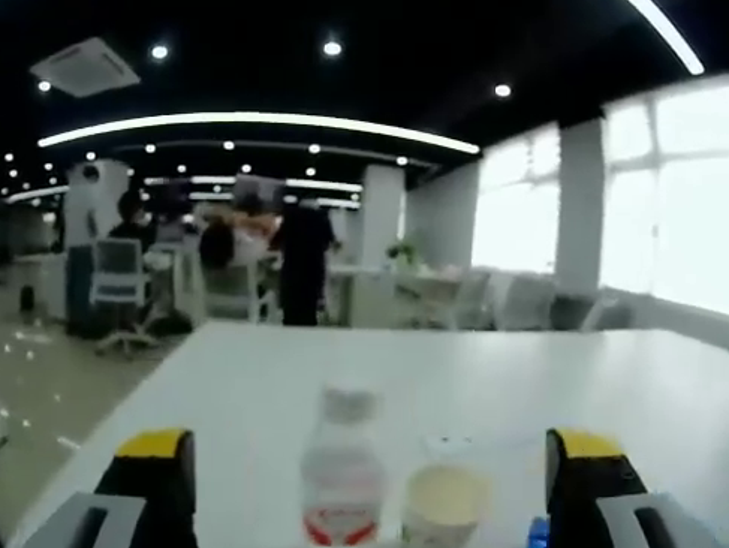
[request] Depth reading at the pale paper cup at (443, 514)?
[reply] ~0.17 metres
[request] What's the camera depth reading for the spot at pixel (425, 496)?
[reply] ~0.19 metres
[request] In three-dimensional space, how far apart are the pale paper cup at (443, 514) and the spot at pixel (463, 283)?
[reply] ~2.48 metres
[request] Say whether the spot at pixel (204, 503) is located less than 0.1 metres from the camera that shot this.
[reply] no
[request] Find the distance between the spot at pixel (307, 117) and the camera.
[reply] ~3.52 metres
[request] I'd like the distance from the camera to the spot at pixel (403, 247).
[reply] ~3.33 metres
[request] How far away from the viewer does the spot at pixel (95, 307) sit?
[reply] ~1.98 metres
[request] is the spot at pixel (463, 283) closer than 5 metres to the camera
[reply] yes
